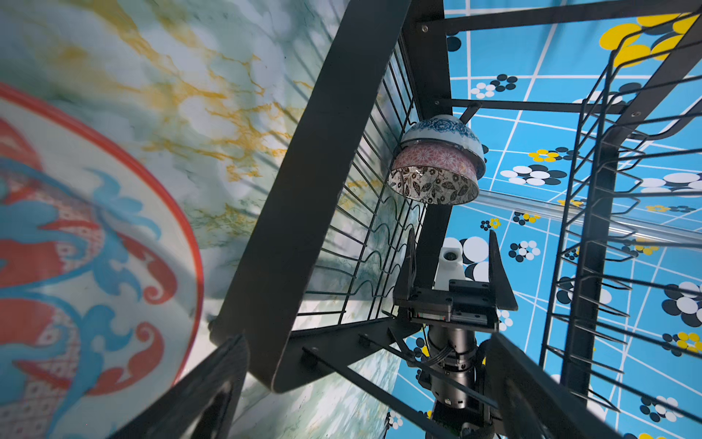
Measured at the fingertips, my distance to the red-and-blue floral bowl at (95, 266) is 0.12 m.
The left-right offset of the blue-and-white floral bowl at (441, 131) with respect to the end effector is 0.09 m to the right.
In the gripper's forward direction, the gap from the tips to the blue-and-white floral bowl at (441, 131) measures 0.23 m.
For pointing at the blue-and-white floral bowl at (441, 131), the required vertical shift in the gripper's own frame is up.
